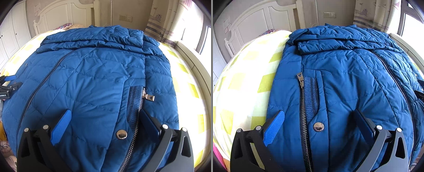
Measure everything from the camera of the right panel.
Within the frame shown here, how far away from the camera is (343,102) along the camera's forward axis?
4.05 inches

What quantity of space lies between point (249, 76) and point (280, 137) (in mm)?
178

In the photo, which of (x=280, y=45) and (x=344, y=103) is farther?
(x=280, y=45)

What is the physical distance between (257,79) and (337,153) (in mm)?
224

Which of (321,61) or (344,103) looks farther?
(321,61)

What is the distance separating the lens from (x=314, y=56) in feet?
0.558

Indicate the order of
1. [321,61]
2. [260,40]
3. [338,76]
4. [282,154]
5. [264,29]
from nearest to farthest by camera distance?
1. [282,154]
2. [338,76]
3. [321,61]
4. [260,40]
5. [264,29]

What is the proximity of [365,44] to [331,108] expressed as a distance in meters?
0.205

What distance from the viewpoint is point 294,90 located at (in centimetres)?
12.2

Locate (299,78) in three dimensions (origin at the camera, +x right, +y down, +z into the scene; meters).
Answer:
(-0.033, -0.013, 0.136)

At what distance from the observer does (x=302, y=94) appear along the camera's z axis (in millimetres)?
118

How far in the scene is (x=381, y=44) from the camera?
180 millimetres

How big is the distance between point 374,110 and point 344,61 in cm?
10.5

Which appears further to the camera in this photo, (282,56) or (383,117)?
(282,56)

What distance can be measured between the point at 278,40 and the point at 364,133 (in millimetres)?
429

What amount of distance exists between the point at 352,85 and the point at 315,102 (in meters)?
0.059

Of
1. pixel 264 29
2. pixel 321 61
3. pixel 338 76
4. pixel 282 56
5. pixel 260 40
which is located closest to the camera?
pixel 338 76

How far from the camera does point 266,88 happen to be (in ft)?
0.489

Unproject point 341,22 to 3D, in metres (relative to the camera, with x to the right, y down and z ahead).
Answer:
(0.317, -0.889, 0.877)

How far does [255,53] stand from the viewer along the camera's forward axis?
0.669ft

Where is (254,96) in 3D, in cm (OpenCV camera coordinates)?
(-13.8, 2.3, 13.8)

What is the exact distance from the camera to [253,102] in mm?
129

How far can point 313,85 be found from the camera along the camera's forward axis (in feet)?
0.413
